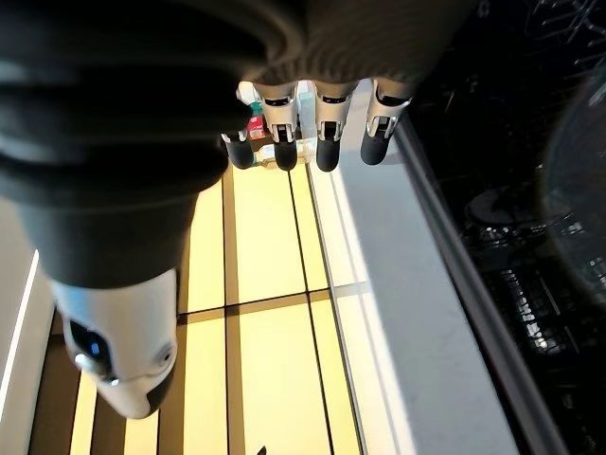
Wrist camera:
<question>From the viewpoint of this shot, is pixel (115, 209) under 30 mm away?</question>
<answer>No.</answer>
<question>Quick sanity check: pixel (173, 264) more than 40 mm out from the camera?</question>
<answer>Yes.</answer>
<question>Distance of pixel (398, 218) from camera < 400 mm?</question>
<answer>Yes.</answer>
